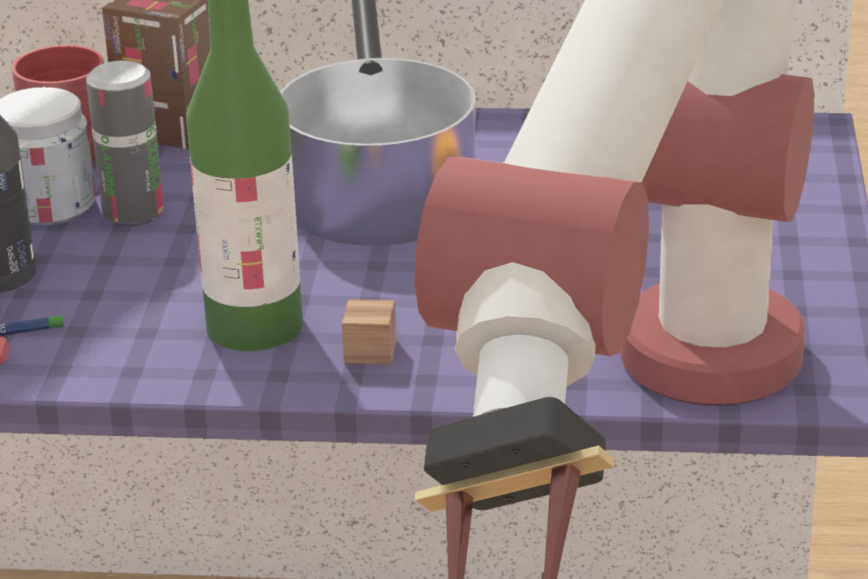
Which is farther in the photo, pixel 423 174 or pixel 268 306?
pixel 423 174

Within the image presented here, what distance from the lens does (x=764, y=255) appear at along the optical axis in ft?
5.125

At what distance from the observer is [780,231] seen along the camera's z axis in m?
1.802

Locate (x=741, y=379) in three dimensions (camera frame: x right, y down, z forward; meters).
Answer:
(0.224, 0.065, 1.565)

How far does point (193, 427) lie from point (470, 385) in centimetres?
20.9

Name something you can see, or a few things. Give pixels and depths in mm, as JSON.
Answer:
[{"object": "jar", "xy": [51, 153], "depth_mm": 1806}, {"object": "can", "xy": [125, 142], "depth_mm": 1794}]

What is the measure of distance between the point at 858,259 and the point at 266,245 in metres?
0.493

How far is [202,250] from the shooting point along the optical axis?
5.374 ft

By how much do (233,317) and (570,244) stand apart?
19.14 inches

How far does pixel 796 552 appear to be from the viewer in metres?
2.454

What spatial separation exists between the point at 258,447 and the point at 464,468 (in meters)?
1.269

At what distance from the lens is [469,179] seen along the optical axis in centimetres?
125.6

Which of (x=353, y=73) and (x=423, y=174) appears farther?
(x=353, y=73)

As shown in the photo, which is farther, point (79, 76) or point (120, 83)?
point (79, 76)

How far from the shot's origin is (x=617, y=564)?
8.155 feet

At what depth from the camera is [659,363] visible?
157.5 centimetres

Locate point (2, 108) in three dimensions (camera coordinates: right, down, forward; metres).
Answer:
(-0.365, -0.153, 1.822)

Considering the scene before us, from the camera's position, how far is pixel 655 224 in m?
1.817
